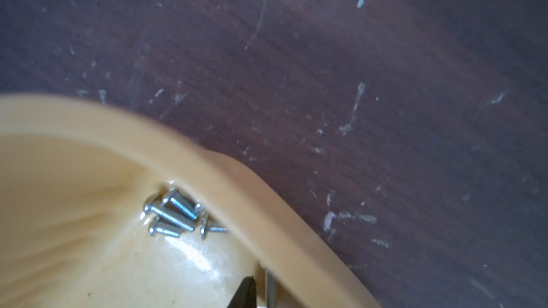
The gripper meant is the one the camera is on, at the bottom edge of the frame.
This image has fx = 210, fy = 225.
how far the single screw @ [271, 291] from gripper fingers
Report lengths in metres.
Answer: 0.005 m.
